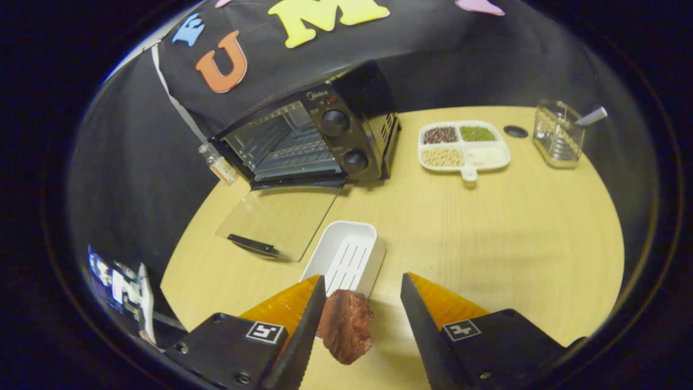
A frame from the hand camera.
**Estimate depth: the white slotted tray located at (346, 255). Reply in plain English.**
About 0.244 metres.

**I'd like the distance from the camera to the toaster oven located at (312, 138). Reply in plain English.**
Looks like 0.479 metres.

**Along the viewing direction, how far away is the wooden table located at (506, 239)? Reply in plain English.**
It's roughly 0.171 metres from the lens.

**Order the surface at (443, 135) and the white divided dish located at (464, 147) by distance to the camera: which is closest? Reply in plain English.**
I'd say the white divided dish located at (464, 147).

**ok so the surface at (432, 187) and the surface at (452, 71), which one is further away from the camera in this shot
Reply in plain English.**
The surface at (452, 71) is further.

